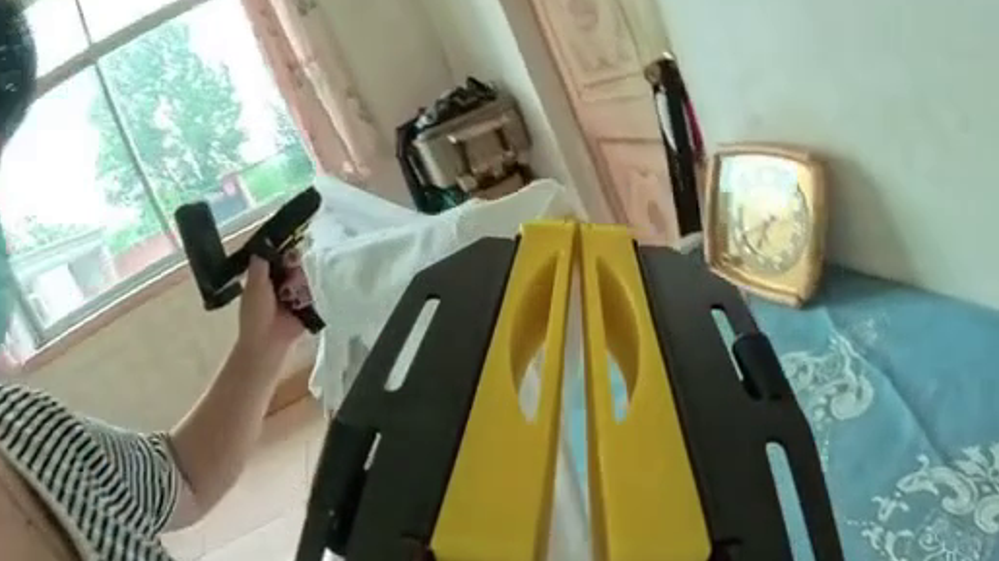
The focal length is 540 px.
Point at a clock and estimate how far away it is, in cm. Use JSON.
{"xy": [769, 220], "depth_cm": 140.8}
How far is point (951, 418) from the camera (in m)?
0.801
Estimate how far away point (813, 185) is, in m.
1.232
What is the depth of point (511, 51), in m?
2.611
